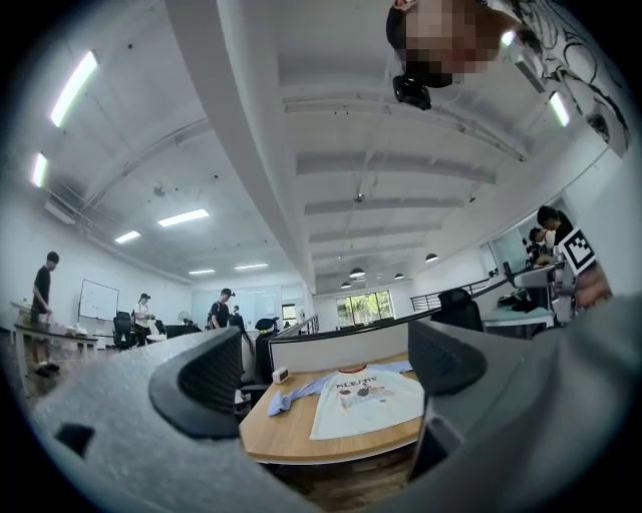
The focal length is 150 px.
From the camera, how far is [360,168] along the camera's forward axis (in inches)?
100.52

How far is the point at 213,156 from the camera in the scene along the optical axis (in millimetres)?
1932

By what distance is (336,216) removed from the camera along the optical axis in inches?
163.21

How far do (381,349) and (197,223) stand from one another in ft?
15.846

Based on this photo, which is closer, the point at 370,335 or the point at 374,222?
the point at 370,335

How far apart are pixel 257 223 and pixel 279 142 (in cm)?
294.5

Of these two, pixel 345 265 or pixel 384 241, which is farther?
pixel 345 265

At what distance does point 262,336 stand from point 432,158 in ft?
13.940

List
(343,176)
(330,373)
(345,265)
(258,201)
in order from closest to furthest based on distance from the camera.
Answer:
(330,373) → (258,201) → (343,176) → (345,265)

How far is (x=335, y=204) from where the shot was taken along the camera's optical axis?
12.481 ft

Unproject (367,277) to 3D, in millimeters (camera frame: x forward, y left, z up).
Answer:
(6299, -1780, -1021)

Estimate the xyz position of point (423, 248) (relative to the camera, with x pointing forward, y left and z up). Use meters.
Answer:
(6.102, -4.372, 0.188)

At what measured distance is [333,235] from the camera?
4.983 meters

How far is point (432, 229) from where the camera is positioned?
5.149 metres

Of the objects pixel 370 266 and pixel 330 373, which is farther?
pixel 370 266

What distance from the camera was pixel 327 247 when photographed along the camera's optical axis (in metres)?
5.570

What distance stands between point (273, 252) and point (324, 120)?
4546 millimetres

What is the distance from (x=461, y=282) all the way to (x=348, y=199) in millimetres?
5125

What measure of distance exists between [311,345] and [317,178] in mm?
2910

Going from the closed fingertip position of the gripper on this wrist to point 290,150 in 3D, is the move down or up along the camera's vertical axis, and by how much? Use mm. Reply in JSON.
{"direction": "up", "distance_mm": 1708}

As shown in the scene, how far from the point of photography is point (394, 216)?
4.502 metres

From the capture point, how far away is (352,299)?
5.741 meters

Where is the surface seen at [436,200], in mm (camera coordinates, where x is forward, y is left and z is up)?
(4028, -3498, 1656)

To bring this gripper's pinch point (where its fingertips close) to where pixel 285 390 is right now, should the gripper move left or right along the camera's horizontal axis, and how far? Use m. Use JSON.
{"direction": "left", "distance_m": 0.239}

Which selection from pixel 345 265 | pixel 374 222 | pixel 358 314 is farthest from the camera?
pixel 345 265

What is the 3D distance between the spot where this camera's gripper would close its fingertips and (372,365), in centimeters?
111.0

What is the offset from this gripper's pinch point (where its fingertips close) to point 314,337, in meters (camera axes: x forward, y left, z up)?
(0.963, 0.095, -0.592)
